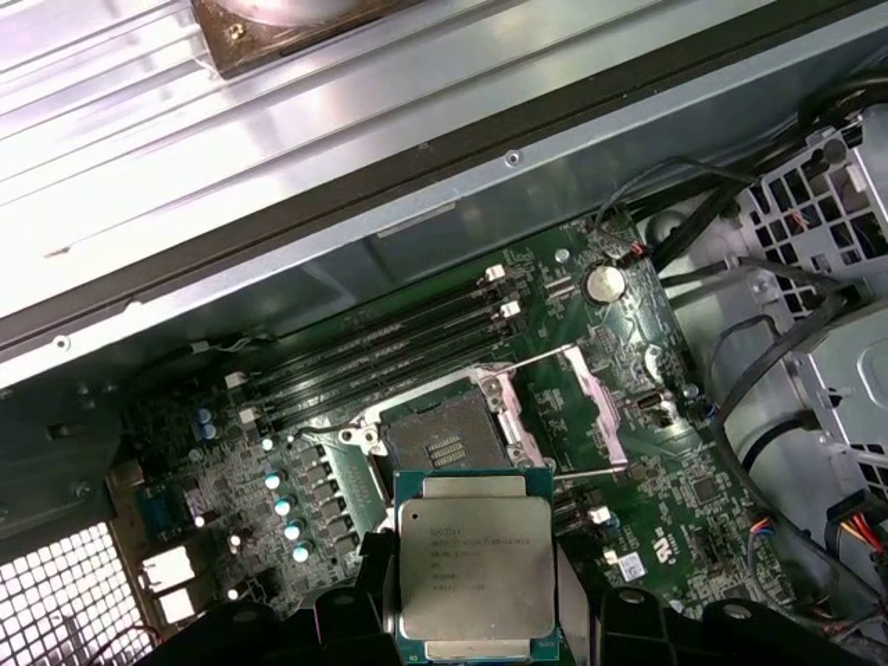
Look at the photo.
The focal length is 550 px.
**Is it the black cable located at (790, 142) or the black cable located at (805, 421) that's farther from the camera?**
the black cable located at (805, 421)

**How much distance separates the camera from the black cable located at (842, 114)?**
approximately 227 mm

